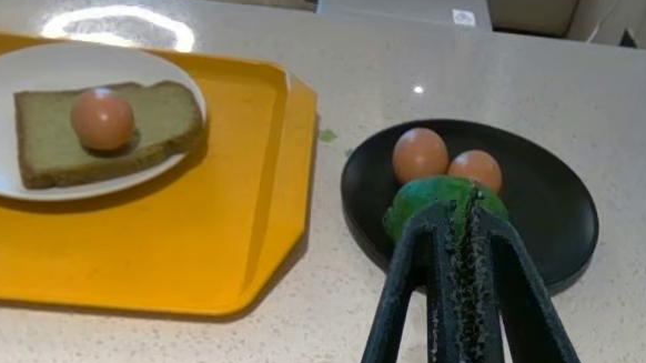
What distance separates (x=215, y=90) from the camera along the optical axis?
66.4 cm

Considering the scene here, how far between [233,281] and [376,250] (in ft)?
0.330

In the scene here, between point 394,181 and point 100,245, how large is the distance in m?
0.222

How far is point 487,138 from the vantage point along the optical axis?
61.7cm

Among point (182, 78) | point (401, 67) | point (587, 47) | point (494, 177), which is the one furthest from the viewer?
point (587, 47)

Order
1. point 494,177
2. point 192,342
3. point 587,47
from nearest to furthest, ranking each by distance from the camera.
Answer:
point 192,342 < point 494,177 < point 587,47

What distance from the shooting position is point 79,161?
1.759 feet

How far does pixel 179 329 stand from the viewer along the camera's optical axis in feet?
1.509

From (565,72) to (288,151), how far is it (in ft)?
1.136

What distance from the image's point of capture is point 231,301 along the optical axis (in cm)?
46.4

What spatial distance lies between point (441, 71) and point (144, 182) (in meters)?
0.317

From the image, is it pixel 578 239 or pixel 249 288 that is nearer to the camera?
pixel 249 288

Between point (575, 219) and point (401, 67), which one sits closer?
point (575, 219)

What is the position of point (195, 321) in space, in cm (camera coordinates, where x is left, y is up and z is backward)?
(8.1, -9.1, -46.5)

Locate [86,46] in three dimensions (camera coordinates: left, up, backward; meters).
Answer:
(0.203, 0.114, -0.662)

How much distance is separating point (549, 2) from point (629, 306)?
1906 mm

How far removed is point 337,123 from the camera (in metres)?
0.641

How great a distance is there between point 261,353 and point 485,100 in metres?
0.360

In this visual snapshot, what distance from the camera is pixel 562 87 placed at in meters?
0.723

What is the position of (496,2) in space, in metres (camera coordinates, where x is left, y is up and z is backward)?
(-0.535, 0.541, -2.244)

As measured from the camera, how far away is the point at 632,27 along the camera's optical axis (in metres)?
1.807

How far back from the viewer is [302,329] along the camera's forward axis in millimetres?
466

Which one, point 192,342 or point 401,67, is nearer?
point 192,342
